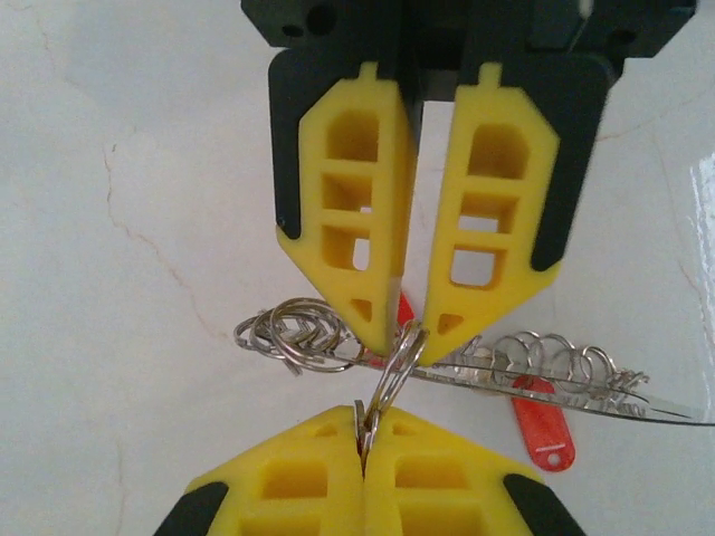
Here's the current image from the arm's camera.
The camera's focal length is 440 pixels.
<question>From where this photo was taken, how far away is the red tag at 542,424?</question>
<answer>about 22.1 centimetres</answer>
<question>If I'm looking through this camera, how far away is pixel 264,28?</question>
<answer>about 10.5 centimetres</answer>
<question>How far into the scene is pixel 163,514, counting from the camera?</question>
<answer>about 27.9 centimetres</answer>
